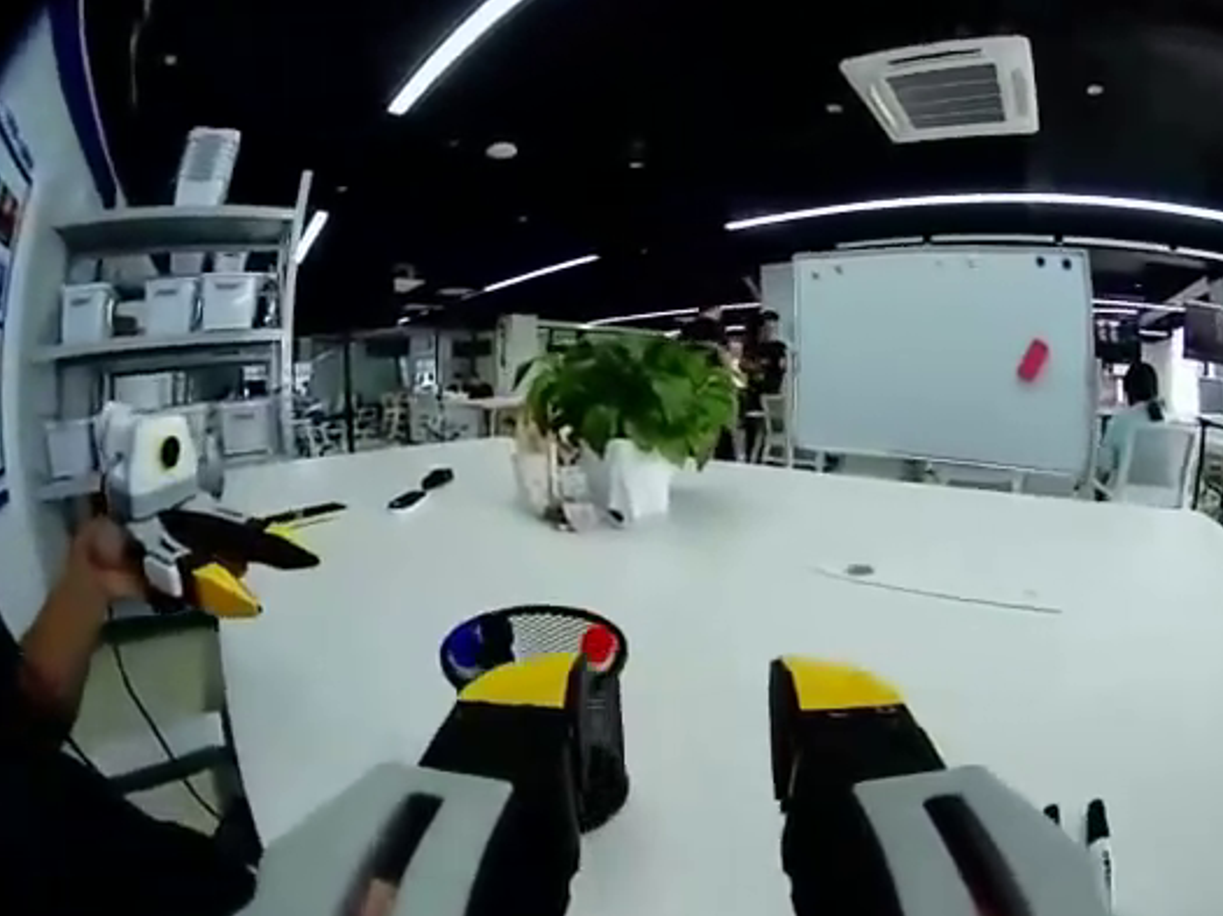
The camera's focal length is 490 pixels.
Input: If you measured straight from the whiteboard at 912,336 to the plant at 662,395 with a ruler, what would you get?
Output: 891mm.
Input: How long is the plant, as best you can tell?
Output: 353mm.
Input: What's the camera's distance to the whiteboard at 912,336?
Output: 1220mm.
